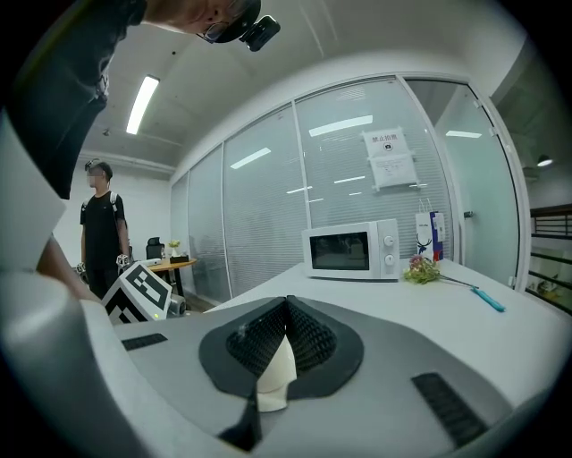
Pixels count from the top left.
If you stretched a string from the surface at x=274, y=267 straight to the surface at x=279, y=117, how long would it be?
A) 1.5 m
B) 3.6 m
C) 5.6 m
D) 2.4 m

A) 1.5 m

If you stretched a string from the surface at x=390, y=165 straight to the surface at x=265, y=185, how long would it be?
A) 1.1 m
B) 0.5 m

A) 1.1 m

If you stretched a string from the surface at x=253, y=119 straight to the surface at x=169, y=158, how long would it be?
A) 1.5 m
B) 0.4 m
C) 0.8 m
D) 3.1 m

D) 3.1 m

